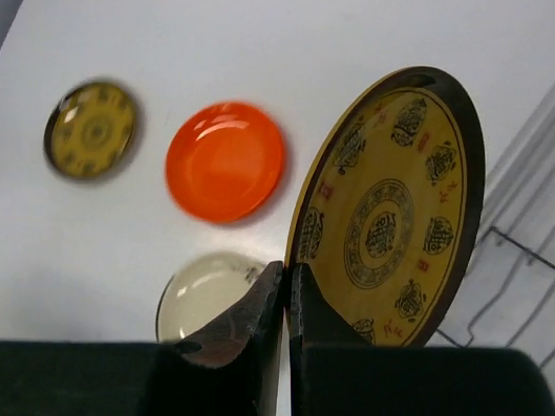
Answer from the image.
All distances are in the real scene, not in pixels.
The estimated distance from the point at (86, 185) to the point at (120, 56) is 20 centimeters.
The estimated distance from the point at (497, 305) to the point at (483, 53) is 27 centimeters.
The estimated distance from the point at (179, 156) to the point at (310, 135) is 17 centimeters.
The distance between the lens and the point at (86, 185) is 58 centimeters.
Depth-wise, of the point at (310, 135) and the point at (120, 56), the nearer is the point at (310, 135).
